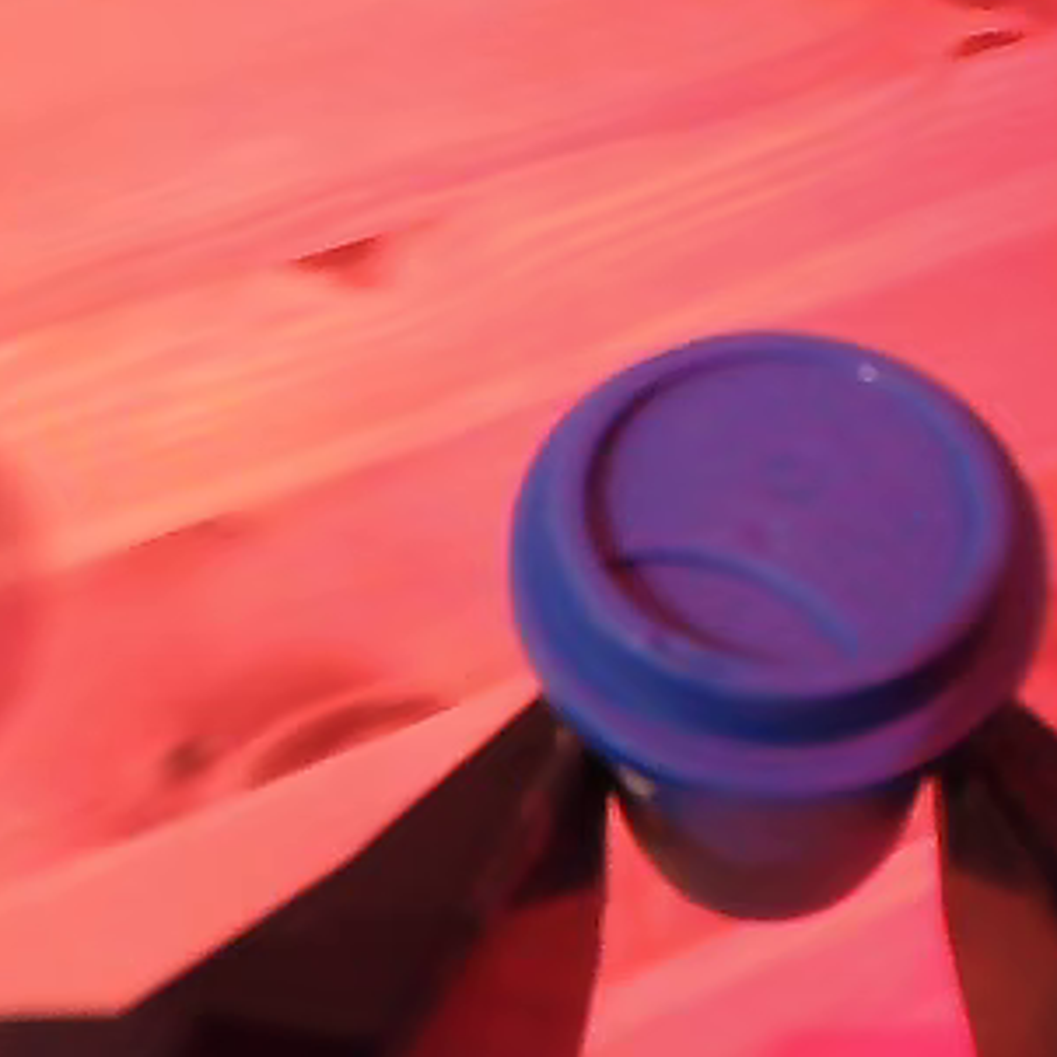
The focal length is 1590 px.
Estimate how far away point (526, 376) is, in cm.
27.4
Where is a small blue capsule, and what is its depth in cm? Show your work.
Pixel: (778, 572)
Endpoints: (597, 746), (951, 392)
Span in the image = √((951 - 597)² + (746 - 392)²) = 501 px
Actual span ≈ 3.3 cm
Distance from the camera = focal length · actual span / span in the image = 1590 · 3.3 / 501 = 10.5 cm
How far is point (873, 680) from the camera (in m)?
0.092
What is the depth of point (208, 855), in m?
0.222
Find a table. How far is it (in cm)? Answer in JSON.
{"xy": [96, 29], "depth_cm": 31.7}
